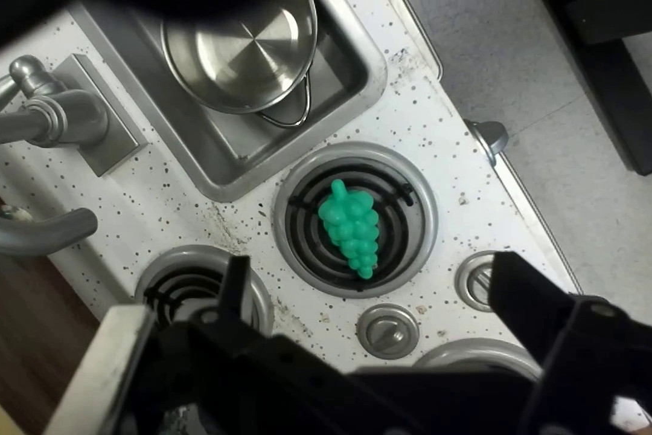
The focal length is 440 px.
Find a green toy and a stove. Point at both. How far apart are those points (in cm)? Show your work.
Green toy: pixel (352, 226), depth ≈ 33.1 cm
Stove: pixel (457, 169), depth ≈ 35.7 cm
Difference across the image ≈ 9.9 cm
Depth difference = 35.7 - 33.1 = 2.6 cm
Straight-line distance = sqrt(difference across the image^2 + depth difference^2) = sqrt(9.9^2 + 2.6^2) = 10.2 cm
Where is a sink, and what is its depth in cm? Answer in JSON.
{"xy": [296, 143], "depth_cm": 37.3}
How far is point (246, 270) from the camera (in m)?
0.143
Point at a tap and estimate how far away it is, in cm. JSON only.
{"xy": [81, 120], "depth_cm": 34.3}
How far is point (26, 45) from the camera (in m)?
0.394
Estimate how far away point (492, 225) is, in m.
0.363
